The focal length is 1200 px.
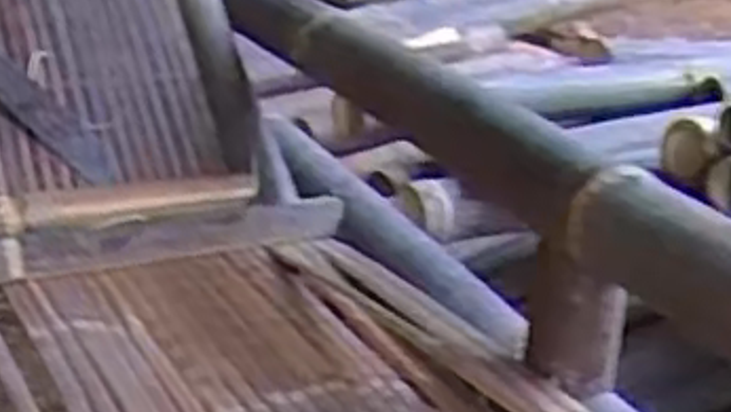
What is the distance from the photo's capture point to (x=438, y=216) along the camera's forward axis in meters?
1.197

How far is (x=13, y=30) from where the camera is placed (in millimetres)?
1017

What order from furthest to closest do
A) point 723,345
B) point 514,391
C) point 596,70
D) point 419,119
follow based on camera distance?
1. point 596,70
2. point 419,119
3. point 514,391
4. point 723,345

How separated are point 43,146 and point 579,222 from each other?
0.460m

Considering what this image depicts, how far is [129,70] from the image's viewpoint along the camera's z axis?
1.050 meters

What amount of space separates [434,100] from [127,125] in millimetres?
311

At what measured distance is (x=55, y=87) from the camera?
100.3cm

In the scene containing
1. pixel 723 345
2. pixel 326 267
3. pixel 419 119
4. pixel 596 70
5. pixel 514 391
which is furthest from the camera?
pixel 596 70

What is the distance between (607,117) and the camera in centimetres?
148.1

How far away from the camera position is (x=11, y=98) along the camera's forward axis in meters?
0.984

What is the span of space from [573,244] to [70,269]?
15.14 inches

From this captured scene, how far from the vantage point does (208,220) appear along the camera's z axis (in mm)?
972

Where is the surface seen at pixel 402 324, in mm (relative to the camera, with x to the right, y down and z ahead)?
(26, 84, 861)

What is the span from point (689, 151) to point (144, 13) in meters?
0.622

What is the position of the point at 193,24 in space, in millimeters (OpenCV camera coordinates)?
(-157, -166, 1082)

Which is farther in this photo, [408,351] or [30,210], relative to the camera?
[30,210]

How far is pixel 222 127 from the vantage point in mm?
1065

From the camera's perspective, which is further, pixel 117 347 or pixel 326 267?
pixel 326 267

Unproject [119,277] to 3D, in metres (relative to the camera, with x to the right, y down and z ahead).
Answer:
(-0.188, 0.055, 0.909)

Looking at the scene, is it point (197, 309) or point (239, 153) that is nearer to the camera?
point (197, 309)

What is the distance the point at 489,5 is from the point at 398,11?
18.4 cm

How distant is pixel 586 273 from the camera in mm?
749

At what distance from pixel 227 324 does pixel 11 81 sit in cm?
29.8
